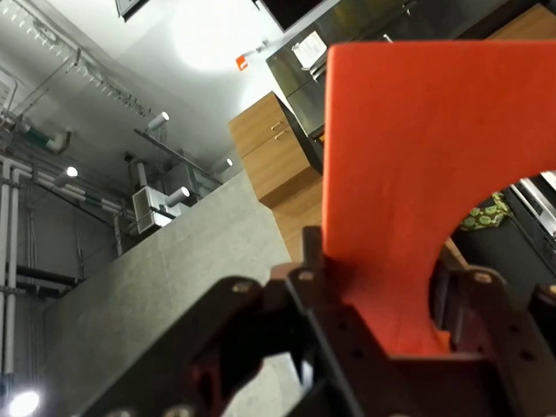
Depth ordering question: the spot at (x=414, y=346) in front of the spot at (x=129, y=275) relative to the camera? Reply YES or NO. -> YES
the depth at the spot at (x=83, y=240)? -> roughly 4.66 m
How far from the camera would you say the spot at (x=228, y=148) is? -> roughly 5.79 m
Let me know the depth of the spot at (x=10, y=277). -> roughly 3.58 m
